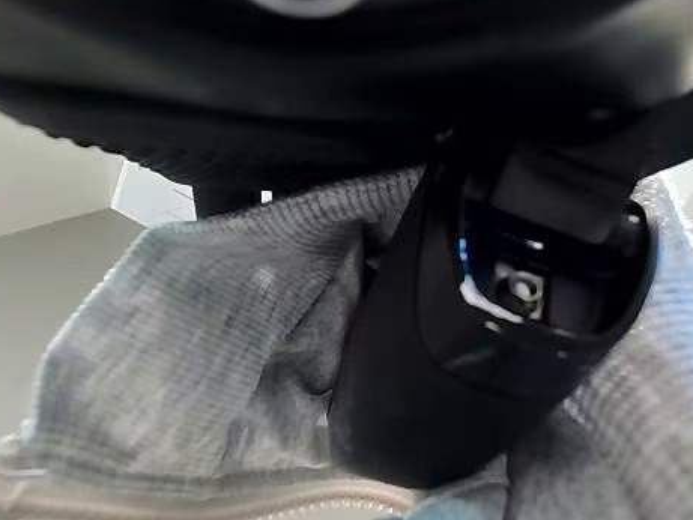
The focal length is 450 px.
Q1. From the camera, how far is the spot at x=227, y=385?
A1. Somewhere near 10.3 centimeters.

Q2. I want to know how far the spot at x=227, y=385 is from the spot at x=77, y=430.
A2. It's about 3.1 centimeters.

Q3. From the camera, how far is the spot at x=584, y=355?
A3. The camera is 6.7 centimeters from the spot at x=584, y=355.

Q4. What depth would a depth sensor at the camera report for the spot at x=624, y=33?
A4. 5.5 centimeters, roughly.

